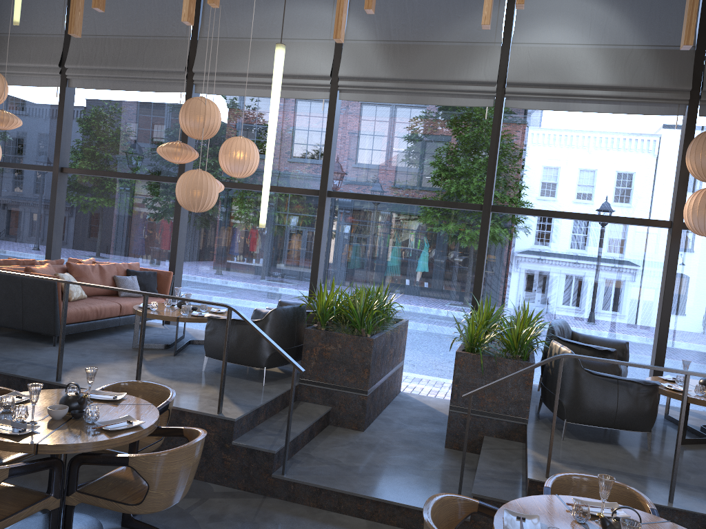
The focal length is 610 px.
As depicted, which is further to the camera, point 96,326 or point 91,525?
point 96,326

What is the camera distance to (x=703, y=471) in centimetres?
462

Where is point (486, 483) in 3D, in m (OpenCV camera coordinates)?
(0.96, 1.57, 4.38)

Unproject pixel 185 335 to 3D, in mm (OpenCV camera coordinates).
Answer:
(-2138, 904, 7819)

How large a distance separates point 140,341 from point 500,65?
5.09 meters

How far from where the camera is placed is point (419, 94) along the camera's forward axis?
296 inches

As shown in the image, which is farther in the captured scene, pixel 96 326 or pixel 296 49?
pixel 296 49

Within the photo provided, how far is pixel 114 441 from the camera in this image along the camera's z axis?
3.41 meters

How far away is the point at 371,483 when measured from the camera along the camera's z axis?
4.62m

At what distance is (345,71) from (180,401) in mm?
4650

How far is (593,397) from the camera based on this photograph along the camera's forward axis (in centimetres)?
494

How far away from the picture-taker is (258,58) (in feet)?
26.3

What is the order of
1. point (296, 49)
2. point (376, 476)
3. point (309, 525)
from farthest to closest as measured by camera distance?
point (296, 49) → point (376, 476) → point (309, 525)

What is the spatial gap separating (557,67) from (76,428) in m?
6.18

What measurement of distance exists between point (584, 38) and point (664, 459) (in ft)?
15.3

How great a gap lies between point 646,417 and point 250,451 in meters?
3.16

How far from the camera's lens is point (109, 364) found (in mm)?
5913

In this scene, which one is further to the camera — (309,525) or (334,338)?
(334,338)

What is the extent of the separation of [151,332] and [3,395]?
360 centimetres

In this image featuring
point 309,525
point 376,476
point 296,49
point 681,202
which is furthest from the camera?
point 296,49

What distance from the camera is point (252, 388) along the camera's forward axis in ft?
18.3

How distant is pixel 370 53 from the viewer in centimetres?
763

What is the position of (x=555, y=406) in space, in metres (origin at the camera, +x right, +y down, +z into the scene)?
(1.36, 0.95, 4.10)
